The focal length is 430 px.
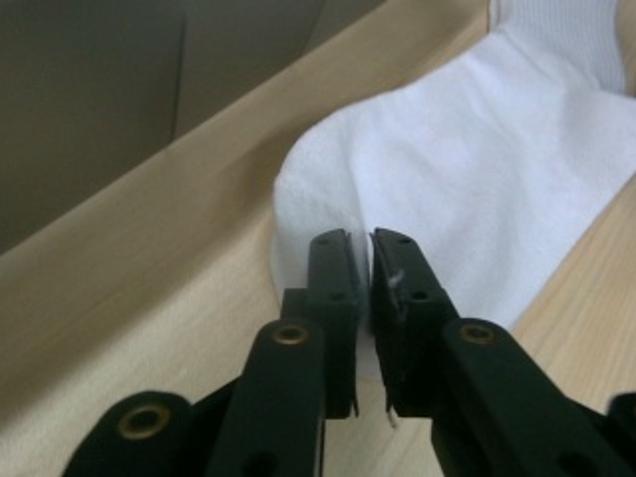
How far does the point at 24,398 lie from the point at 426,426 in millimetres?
99

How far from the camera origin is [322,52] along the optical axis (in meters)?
0.165

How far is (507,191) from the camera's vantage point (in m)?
0.156

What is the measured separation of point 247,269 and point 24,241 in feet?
0.180

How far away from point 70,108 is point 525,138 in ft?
0.526

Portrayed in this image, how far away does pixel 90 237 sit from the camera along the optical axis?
0.111 metres

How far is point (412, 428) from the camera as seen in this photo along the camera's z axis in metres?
0.118

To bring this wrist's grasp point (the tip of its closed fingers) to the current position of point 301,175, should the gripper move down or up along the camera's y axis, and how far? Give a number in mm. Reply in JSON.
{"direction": "up", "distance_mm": 24}

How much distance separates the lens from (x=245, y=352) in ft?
0.368

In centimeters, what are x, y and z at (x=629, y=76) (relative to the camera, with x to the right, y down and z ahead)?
(17.4, -9.1, 23.9)

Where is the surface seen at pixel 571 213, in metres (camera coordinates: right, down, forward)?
(0.099, -0.010, 0.168)

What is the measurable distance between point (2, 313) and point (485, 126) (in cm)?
16.7

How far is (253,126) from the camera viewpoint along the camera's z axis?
141 mm

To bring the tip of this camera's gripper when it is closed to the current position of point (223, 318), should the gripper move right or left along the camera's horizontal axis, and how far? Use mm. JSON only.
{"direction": "left", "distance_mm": 35}

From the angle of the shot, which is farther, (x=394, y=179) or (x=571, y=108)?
(x=571, y=108)

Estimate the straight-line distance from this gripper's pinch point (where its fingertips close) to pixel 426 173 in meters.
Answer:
0.049

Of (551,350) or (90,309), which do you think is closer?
(90,309)

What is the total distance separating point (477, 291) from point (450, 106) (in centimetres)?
7.8

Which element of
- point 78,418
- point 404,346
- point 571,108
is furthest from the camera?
point 571,108

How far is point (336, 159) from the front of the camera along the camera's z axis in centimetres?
12.4

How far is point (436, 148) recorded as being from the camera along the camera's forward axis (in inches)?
6.02

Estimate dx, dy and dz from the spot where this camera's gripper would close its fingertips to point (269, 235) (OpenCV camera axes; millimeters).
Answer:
(-24, -8, 10)

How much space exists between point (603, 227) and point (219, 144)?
0.158 m

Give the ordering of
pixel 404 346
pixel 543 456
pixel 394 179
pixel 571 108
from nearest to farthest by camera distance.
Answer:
pixel 543 456 < pixel 404 346 < pixel 394 179 < pixel 571 108

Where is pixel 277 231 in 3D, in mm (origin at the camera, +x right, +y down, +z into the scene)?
(-11, -2, 117)

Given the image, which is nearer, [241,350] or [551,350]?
[241,350]

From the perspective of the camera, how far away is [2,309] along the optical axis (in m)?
0.098
